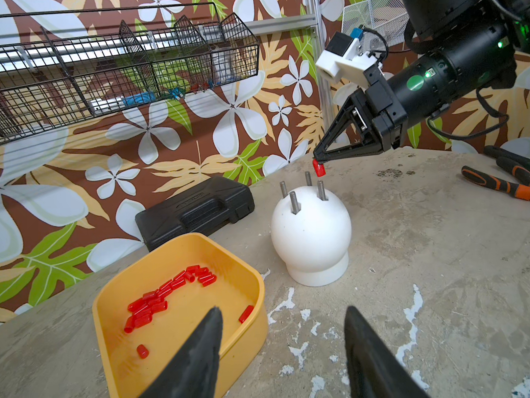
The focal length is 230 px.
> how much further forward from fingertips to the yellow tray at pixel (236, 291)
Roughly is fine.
178mm
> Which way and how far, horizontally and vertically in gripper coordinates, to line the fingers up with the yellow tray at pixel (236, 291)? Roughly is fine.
left: 72mm, then down: 191mm
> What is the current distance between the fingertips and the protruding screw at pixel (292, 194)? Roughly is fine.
204mm
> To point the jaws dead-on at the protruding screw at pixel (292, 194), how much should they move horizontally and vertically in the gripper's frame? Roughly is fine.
right: 10mm, then down: 48mm
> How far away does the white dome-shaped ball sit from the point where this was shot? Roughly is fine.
281mm
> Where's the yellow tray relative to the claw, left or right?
left
